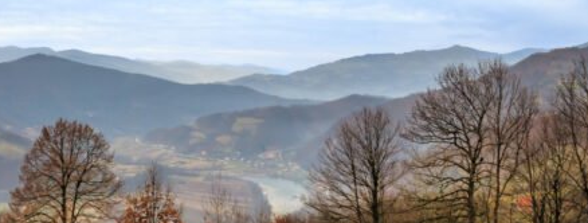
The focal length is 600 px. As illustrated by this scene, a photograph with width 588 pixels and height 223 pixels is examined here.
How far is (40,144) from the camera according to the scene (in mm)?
45444

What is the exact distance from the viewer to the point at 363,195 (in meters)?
46.5

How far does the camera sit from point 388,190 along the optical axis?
52.9m

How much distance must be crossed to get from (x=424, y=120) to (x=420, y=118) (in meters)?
1.28

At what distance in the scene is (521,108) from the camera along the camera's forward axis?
45.3 metres

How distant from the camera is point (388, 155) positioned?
1783 inches

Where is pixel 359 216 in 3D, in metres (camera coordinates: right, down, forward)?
(4.94, 7.93, 44.75)

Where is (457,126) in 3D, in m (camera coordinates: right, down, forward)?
(11.73, 1.11, 42.46)

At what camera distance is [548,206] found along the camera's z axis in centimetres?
4392

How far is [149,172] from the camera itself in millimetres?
53378

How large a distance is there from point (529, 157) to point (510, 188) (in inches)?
146

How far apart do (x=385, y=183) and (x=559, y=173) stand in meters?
12.7

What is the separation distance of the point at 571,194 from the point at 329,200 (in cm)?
1935

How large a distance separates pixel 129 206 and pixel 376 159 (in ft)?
62.5

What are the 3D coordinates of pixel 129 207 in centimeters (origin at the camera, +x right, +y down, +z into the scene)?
(-1235, 725, 4531)

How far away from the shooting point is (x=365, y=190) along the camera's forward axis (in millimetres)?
48036

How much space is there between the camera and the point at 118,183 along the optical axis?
4822 cm

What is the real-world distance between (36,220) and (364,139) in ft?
83.6
